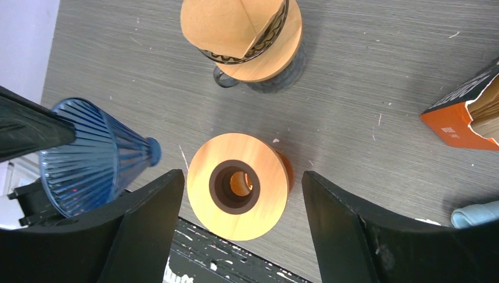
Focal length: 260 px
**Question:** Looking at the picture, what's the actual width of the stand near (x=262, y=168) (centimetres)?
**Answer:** 12.0 centimetres wide.

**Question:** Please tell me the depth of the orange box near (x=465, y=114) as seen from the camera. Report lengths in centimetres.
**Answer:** Roughly 22.3 centimetres.

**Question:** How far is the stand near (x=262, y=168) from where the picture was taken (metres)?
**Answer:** About 0.272 metres.

